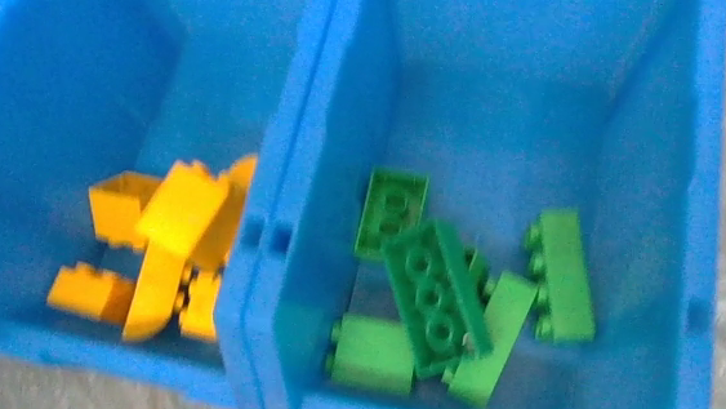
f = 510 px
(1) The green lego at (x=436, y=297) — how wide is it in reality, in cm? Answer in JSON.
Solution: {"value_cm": 3.5}
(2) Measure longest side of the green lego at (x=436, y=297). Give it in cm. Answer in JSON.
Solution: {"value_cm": 6.4}
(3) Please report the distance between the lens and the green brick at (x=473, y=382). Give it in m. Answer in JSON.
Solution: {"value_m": 0.234}
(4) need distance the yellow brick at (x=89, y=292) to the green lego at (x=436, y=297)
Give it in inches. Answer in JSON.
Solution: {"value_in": 7.1}
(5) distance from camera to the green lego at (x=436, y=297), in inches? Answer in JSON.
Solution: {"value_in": 9.2}
